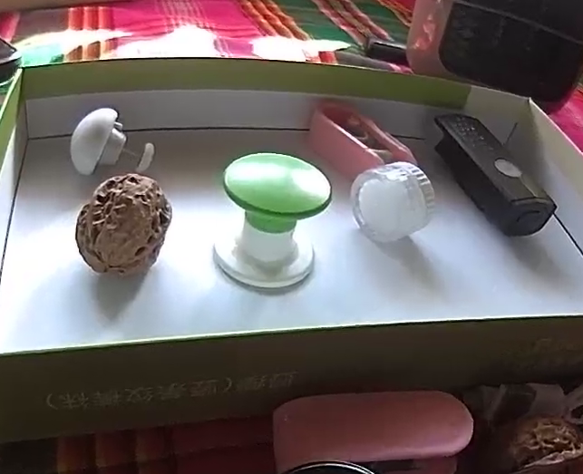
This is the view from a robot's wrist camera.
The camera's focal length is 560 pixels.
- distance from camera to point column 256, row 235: 175 millimeters
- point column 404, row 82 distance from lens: 250 millimeters
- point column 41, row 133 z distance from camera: 219 millimeters
